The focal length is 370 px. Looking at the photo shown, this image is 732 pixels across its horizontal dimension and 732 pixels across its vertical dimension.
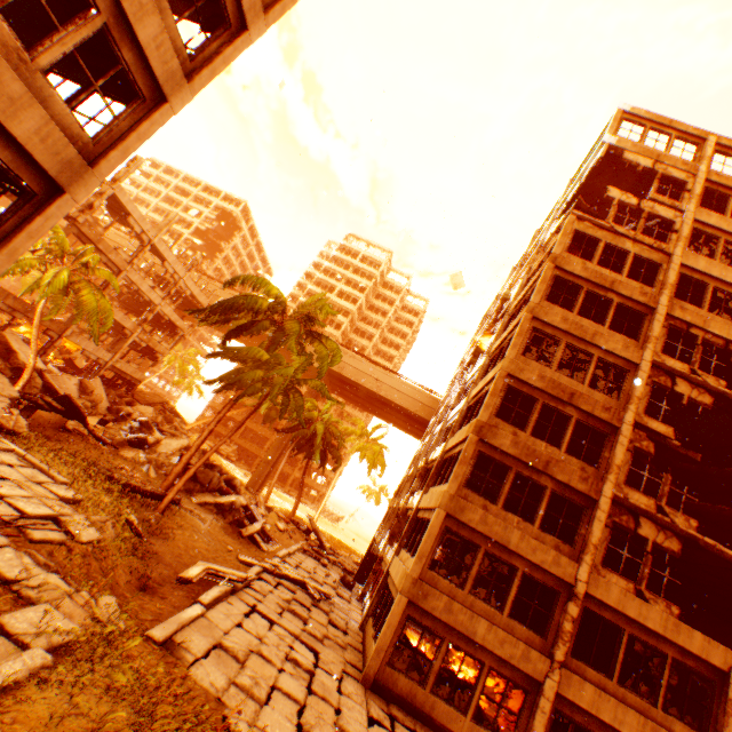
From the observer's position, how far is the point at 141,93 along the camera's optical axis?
25.1 ft

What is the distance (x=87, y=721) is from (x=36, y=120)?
341 inches

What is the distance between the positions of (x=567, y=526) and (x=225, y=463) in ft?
140

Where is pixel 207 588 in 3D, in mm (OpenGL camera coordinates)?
(-5018, -7047, -11594)

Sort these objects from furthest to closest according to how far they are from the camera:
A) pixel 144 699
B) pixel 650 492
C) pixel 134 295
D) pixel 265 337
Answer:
1. pixel 265 337
2. pixel 134 295
3. pixel 650 492
4. pixel 144 699

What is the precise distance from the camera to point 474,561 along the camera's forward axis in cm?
1256

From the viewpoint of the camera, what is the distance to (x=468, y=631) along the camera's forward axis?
38.3ft

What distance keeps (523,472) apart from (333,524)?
1767 inches

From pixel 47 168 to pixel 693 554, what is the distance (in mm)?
22013

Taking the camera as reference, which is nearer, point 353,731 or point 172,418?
point 353,731

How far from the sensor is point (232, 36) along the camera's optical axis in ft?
29.0

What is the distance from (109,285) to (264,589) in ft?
78.9

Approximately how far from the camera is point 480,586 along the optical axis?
20.8m

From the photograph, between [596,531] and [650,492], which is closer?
[596,531]

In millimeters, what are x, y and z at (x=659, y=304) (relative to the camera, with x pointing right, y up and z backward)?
(12825, 2675, -16000)

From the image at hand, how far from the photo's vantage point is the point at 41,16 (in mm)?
8180

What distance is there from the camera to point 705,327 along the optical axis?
619 inches

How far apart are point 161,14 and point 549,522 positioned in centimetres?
2600

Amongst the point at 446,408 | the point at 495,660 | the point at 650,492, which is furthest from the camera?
the point at 446,408

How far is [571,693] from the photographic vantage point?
36.6 feet

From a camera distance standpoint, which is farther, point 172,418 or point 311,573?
point 172,418

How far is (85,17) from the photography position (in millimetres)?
6266

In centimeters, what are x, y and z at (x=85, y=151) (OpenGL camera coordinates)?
(-550, 420, -716)
